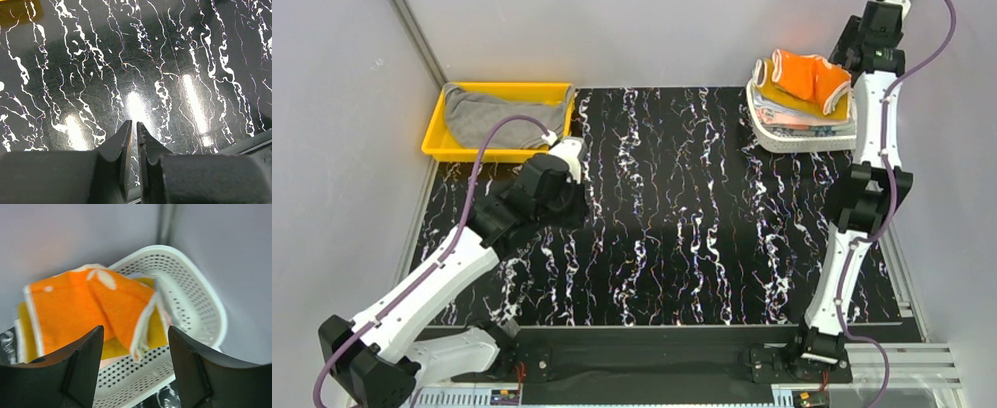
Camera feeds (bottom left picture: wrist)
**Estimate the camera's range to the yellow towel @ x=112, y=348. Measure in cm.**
28.3cm

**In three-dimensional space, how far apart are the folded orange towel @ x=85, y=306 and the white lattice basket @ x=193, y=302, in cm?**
23.2cm

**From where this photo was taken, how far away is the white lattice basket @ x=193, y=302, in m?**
0.371m

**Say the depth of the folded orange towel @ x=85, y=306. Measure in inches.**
10.9in

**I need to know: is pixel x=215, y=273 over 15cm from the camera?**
yes

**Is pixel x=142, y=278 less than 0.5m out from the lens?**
yes

